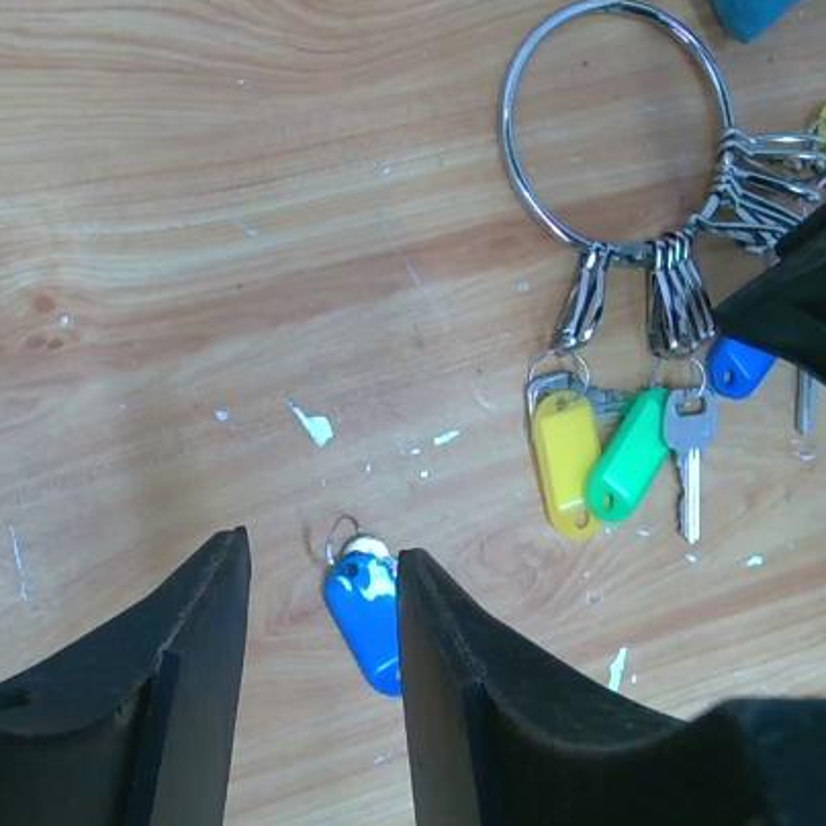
Query: If a horizontal line sweeps down the photo from its top edge, which would it touch first, the blue-tagged key at x=739, y=366 or the blue key at x=360, y=581?
Result: The blue-tagged key
Query: To crop the blue key at x=360, y=581 out of this picture while leaving the blue-tagged key at x=739, y=366 in, which edge, right or left, should the crop come from?
Result: Left
Query: Reading the scene left to right like a line of text, which comes first, the blue key at x=360, y=581 or the green key at x=624, y=473?
Result: The blue key
Query: Which way, left or right, should you tell someone standing behind the camera and facing the same way to turn so the green key at x=624, y=473 is straight ahead?
Result: Right
